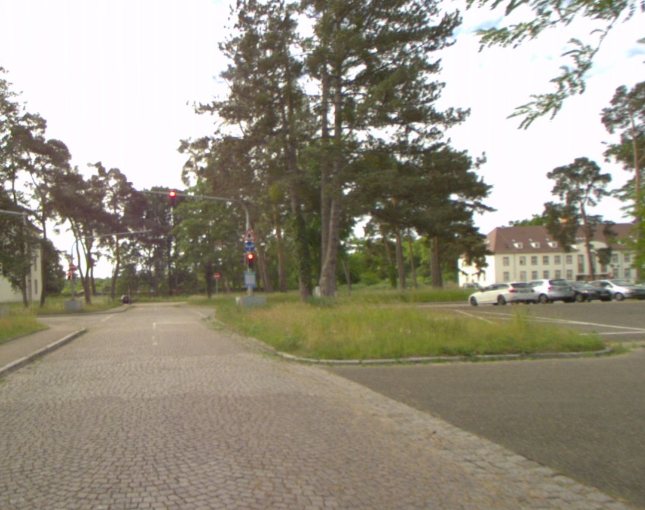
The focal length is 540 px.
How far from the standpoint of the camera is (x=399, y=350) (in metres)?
12.5

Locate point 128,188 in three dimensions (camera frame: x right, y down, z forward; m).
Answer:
(-25.32, -8.88, 67.53)

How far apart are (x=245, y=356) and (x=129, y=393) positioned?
5844mm

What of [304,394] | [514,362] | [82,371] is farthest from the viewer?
[514,362]

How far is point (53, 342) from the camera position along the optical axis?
53.1ft

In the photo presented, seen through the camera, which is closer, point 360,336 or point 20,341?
point 360,336

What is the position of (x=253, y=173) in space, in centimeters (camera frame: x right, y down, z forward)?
(-404, -444, 3004)

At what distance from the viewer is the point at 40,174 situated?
1661 inches

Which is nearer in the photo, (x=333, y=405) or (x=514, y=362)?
(x=333, y=405)

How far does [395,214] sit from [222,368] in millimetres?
22321

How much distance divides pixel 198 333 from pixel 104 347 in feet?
16.6

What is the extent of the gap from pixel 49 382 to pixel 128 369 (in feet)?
5.65

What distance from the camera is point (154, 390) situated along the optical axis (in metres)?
8.44

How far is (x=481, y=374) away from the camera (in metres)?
11.1

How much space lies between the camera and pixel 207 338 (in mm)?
18391

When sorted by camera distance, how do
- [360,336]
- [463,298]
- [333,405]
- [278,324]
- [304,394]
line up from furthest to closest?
[463,298] → [278,324] → [360,336] → [304,394] → [333,405]

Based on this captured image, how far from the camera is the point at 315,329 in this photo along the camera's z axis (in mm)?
14894

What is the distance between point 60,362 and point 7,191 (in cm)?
3437

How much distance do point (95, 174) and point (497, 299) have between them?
51576 millimetres

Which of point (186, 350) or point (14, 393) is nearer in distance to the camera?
point (14, 393)

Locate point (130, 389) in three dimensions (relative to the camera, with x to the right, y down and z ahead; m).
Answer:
(-3.24, 2.26, 8.59)

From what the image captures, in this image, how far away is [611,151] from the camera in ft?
297

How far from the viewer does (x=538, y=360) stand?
493 inches
